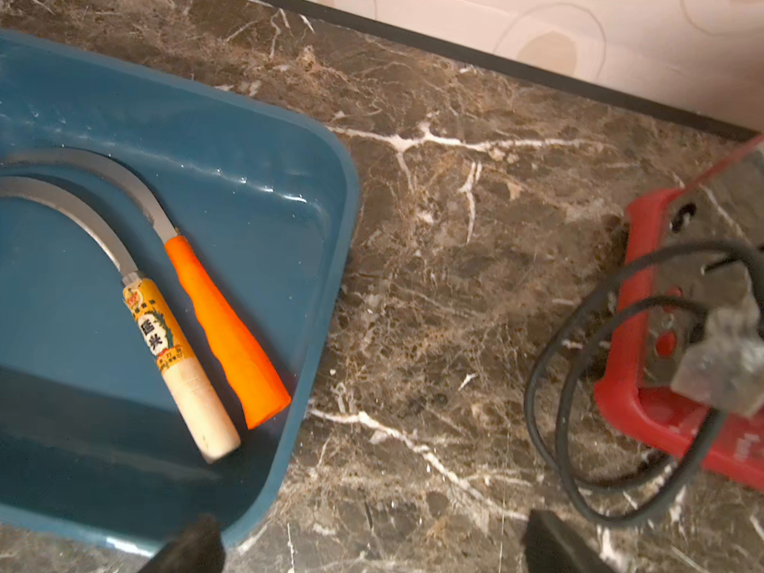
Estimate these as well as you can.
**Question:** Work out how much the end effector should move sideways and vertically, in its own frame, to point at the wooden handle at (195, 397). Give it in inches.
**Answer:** Left by 4.6 in, down by 2.4 in.

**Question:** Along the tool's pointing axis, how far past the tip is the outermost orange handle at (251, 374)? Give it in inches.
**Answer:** 5.7 in.

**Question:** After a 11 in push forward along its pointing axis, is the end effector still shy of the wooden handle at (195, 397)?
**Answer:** Nope.

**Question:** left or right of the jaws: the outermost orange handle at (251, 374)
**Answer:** Left.

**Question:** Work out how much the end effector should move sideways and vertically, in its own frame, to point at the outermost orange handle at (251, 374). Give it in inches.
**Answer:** Left by 3.3 in, down by 2.1 in.

